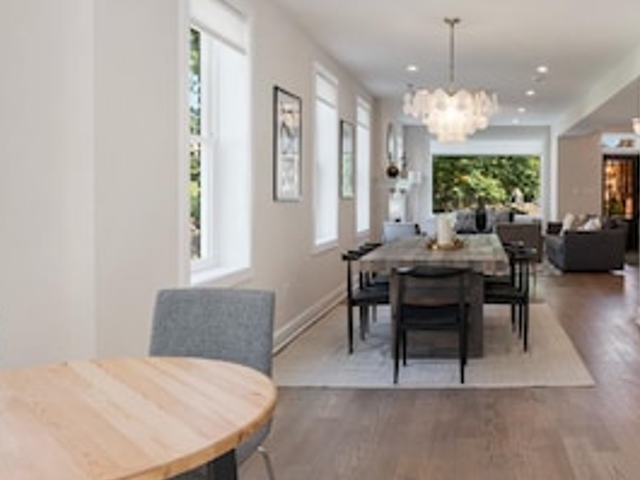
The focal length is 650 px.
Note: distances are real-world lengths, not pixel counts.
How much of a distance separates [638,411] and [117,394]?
284 centimetres

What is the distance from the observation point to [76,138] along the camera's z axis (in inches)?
118

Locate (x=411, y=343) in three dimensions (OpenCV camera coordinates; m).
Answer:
(0.77, 0.83, 5.24)

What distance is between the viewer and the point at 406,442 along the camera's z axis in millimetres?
3219

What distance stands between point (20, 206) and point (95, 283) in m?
0.46

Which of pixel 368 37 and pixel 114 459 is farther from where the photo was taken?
pixel 368 37

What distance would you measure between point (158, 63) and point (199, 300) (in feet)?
5.20

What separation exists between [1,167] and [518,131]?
11593mm

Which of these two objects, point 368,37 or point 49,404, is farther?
point 368,37

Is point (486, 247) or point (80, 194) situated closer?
point (80, 194)

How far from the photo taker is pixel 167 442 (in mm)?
1317

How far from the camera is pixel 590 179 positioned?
12146 mm

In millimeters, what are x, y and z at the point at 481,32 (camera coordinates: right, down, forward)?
(1447, -1861, 5544)

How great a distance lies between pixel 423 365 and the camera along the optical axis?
4586mm

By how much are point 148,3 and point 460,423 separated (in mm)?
2608

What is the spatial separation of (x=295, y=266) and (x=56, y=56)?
3.16m

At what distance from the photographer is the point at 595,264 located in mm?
9252

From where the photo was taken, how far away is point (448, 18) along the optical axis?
5117mm

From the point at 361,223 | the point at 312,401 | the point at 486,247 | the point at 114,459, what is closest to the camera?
the point at 114,459

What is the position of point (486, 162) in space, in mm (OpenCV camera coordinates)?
(3830, -1772, 14312)

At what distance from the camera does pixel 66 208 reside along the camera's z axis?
9.86 ft

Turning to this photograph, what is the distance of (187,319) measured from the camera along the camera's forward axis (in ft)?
7.84

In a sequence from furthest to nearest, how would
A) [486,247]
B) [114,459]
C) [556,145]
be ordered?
[556,145], [486,247], [114,459]
